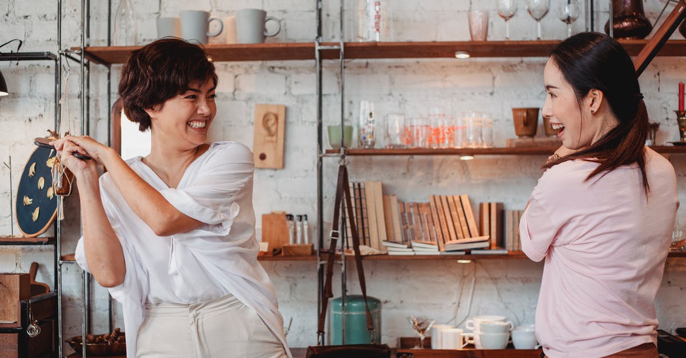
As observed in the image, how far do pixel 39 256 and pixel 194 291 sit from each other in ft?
7.11

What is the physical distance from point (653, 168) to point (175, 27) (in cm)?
231

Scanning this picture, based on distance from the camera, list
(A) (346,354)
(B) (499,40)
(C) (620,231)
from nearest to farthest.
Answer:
1. (C) (620,231)
2. (A) (346,354)
3. (B) (499,40)

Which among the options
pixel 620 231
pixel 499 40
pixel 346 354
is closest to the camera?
pixel 620 231

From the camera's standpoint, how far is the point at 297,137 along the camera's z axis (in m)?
3.21

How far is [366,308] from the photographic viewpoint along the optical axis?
266 centimetres

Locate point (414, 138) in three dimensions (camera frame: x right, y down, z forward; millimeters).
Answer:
(339, -192, 2945)

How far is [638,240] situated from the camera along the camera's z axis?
1.30 metres

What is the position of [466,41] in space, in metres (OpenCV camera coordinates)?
(0.56, -0.62, 2.82)

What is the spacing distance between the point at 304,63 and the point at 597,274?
85.8 inches

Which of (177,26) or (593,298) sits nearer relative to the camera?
(593,298)

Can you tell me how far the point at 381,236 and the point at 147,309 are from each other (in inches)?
63.8

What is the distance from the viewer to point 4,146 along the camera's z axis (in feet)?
10.6

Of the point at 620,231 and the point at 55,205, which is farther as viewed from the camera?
the point at 55,205

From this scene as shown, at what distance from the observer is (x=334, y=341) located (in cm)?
291

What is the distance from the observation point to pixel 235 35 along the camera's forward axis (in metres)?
2.97

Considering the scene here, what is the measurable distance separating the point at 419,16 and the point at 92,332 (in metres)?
2.35

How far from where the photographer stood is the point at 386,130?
2949 millimetres

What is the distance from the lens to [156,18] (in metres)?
3.22

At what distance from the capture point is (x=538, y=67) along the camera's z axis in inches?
126

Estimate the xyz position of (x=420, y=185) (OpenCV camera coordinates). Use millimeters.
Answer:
(396, 32, 3184)

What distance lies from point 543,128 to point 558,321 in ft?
6.23

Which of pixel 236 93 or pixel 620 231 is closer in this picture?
pixel 620 231
